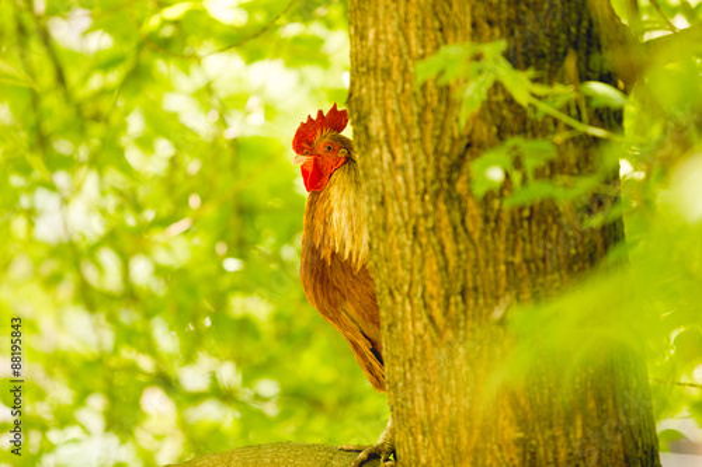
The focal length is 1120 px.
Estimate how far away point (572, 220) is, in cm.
113.3
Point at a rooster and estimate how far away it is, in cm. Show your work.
Pixel: (340, 250)
Opposite edges: (318, 112), (385, 463)
Apparent span = sqrt((385 - 318)^2 + (463 - 112)^2) = 357 px
True span ≈ 47.0 cm
Distance from the camera = focal length * true span / apparent span = 1120 * 47.0 / 357 = 147.5 cm
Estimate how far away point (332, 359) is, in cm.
187.3
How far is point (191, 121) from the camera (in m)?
1.85
